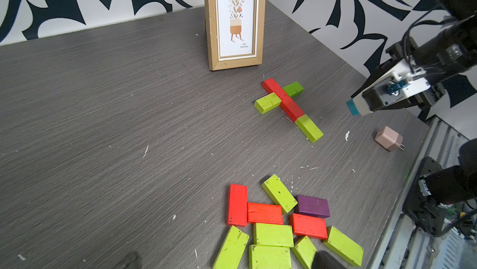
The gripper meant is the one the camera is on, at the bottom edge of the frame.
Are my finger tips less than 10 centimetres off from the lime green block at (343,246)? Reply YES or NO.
NO.
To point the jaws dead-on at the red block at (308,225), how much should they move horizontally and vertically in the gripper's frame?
Right 13.4 centimetres and down 13.3 centimetres.
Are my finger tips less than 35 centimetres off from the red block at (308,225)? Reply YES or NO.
YES.
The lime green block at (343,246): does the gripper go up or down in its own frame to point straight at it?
Down.
